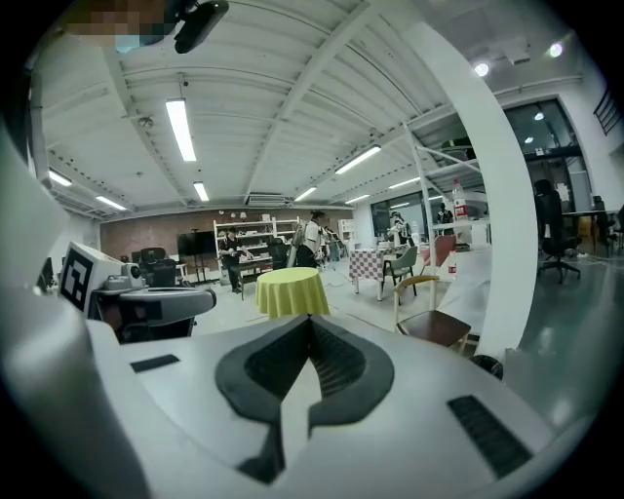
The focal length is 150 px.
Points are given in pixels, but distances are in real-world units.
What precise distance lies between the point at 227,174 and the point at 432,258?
4.14m

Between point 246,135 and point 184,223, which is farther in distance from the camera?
point 184,223

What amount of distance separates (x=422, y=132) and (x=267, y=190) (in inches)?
176.70

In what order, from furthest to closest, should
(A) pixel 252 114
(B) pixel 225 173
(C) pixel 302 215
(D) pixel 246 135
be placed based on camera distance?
(C) pixel 302 215
(B) pixel 225 173
(D) pixel 246 135
(A) pixel 252 114

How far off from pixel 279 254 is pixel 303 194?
219.1 centimetres

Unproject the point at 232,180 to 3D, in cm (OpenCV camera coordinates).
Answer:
(-213.5, -167.8, 345.5)

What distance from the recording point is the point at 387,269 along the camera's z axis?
1.97m

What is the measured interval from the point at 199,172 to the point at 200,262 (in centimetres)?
286.6

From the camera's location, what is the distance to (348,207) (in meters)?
5.63

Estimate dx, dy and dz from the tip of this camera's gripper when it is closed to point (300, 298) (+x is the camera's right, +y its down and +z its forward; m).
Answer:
(-0.090, 0.399, 1.048)

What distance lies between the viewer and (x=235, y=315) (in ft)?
6.53

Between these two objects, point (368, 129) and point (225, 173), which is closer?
point (368, 129)

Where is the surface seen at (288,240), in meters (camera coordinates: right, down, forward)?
(-0.906, -0.125, 5.361)

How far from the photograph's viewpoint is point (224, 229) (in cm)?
441.0

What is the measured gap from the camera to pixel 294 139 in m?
2.39

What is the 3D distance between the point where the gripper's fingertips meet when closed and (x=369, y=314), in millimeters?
1954

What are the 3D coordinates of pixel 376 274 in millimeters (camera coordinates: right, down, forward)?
(936, 449, 2012)

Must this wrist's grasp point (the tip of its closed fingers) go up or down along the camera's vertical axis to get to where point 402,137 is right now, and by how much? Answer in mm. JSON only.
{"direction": "up", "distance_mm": 1999}

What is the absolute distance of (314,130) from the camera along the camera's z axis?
7.149 ft

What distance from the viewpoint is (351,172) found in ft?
13.17

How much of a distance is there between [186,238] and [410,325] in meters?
5.49

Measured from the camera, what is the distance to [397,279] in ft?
9.01

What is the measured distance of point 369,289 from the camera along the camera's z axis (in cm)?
252.4

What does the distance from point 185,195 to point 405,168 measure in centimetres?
679.0

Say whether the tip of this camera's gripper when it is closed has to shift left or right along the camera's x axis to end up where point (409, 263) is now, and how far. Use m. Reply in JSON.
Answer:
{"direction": "right", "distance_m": 1.325}

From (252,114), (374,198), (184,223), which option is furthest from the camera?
(374,198)

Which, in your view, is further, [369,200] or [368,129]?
[369,200]
